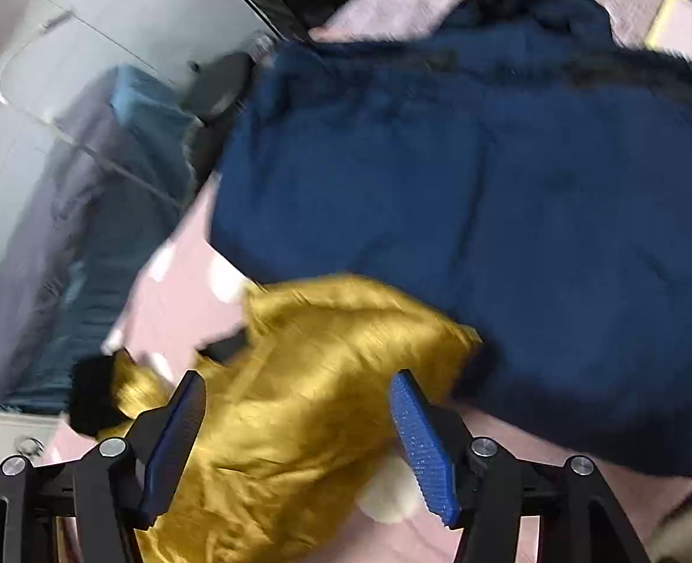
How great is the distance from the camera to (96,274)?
945 mm

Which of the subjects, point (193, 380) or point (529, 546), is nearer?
point (193, 380)

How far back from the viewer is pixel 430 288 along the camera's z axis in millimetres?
237

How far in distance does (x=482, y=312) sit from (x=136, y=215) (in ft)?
3.239

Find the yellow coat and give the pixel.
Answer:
(298, 430)

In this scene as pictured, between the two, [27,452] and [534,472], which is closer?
[534,472]

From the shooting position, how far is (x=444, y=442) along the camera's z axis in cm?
8.1

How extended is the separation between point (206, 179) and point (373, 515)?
3.421ft

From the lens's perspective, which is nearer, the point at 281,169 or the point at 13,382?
the point at 281,169

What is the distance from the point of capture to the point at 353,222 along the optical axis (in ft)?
0.903

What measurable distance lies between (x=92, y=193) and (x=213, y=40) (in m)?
0.955

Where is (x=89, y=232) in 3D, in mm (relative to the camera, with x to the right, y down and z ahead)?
(-713, -143, 831)

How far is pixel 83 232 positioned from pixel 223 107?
1.867 ft

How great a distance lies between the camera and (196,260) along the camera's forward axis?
1.651 ft

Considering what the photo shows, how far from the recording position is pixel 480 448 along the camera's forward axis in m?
0.076

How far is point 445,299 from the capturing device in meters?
0.232

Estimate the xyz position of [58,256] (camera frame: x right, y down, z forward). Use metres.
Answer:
(-0.831, -0.079, 0.817)

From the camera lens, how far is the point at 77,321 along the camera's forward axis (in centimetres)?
102.6
